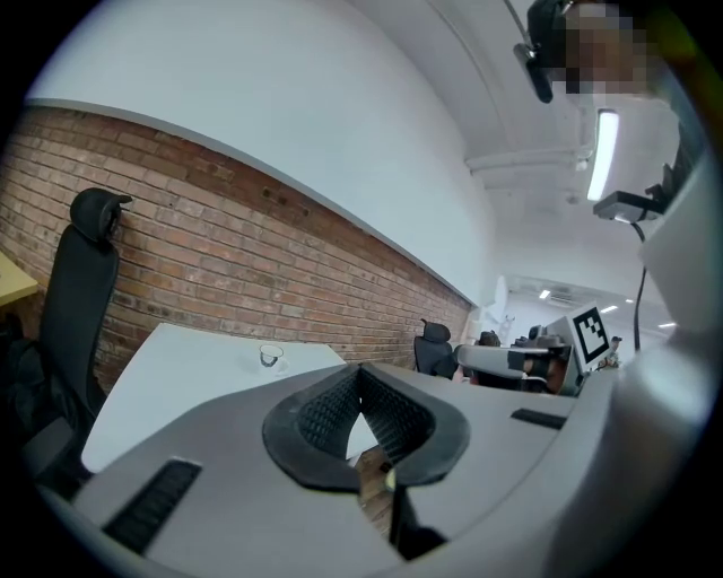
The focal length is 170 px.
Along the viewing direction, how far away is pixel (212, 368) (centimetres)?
Depth: 39.2 cm.
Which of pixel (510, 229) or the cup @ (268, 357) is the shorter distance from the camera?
The cup @ (268, 357) is the nearer one.
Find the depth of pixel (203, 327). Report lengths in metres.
0.535 m or so.
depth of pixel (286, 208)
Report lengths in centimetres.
It's about 67.0 cm away.
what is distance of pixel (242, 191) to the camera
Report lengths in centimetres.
Pixel (242, 191) sits about 54.3 cm away.
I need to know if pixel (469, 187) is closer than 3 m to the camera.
yes
